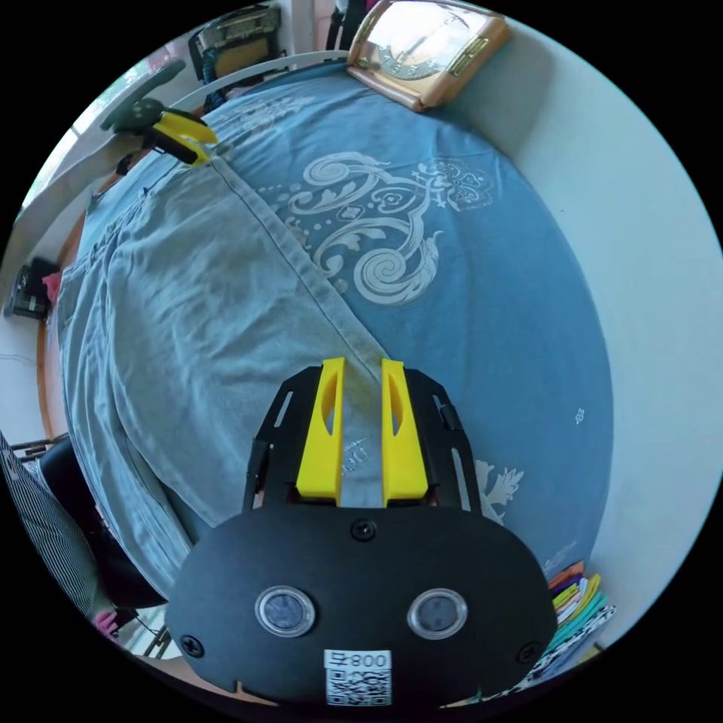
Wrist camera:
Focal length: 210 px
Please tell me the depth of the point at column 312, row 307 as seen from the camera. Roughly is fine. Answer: 19 centimetres
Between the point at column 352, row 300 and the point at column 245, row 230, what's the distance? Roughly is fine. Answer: 15 centimetres
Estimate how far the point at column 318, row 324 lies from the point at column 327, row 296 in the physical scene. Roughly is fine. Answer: 3 centimetres
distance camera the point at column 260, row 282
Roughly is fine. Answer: 19 centimetres
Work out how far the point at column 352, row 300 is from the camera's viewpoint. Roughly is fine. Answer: 19 centimetres
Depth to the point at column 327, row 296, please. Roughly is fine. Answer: 19 centimetres
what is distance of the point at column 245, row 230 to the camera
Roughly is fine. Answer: 18 centimetres
